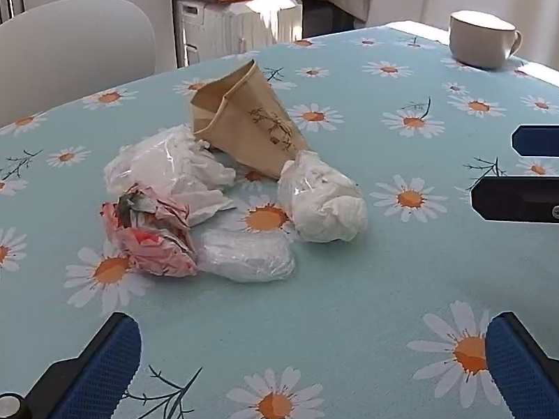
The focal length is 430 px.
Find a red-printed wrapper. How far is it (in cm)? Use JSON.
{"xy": [152, 231], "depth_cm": 22.1}
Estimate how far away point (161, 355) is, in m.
0.20
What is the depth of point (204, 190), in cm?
27.4
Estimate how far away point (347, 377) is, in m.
0.19
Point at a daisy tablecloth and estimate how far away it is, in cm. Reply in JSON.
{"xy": [382, 413], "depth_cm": 17.6}
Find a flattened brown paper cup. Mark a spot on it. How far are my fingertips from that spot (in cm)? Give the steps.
Where the fingertips would meet: at (310, 309), depth ≈ 13.1 cm
Flattened brown paper cup: at (253, 130), depth ≈ 30.5 cm
Ahead = object depth - fingertip depth = 30.5 - 13.1 = 17.4 cm
Right of the fingertips ≈ -4.1 cm
Down from the fingertips ≈ -8.2 cm
Straight-line distance = √(ahead² + right² + down²) = √(17.4² + (-4.1)² + (-8.2)²) = 19.7 cm
